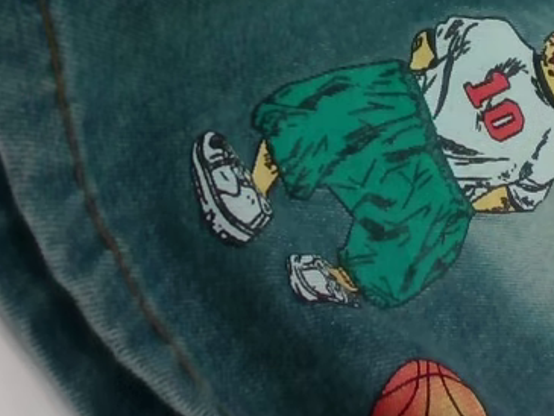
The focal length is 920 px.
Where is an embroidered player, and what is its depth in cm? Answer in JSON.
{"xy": [446, 137], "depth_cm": 25.0}
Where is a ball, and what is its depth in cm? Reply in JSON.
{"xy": [425, 404], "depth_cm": 21.0}
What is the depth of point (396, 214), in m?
0.228
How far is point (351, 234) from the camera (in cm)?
21.7
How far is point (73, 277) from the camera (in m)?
0.170
